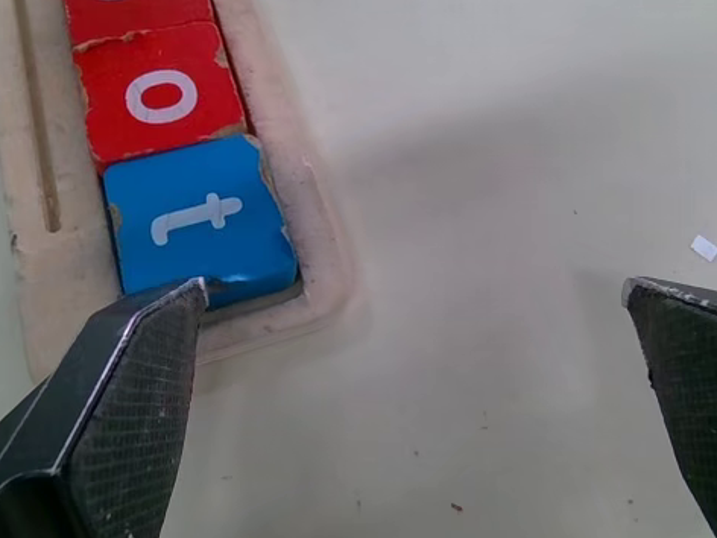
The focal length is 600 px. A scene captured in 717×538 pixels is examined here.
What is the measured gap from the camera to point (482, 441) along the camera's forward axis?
0.112 m

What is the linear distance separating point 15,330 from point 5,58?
0.209 ft

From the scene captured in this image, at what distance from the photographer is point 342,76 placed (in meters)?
0.142

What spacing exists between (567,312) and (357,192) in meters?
0.050

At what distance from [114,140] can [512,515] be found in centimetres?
10.2

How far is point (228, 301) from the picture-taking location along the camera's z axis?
111 millimetres

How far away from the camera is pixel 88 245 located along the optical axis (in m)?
0.113

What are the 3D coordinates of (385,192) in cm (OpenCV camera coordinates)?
(0.6, -1.7, 13.0)

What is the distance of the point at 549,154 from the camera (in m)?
0.140

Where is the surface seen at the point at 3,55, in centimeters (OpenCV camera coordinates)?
(-7.9, -4.8, 12.7)

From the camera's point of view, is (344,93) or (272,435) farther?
(344,93)

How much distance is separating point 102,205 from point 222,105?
1.24 inches

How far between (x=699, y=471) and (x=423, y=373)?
0.156 feet

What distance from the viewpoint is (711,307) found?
0.082m

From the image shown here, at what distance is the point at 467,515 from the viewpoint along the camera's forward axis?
4.20 inches

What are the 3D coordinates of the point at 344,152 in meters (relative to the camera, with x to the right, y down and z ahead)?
(-0.003, -0.026, 0.133)

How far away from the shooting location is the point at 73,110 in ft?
0.409

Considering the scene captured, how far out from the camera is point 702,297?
0.282 ft

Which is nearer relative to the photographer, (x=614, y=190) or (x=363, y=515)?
(x=363, y=515)

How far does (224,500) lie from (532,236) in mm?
82
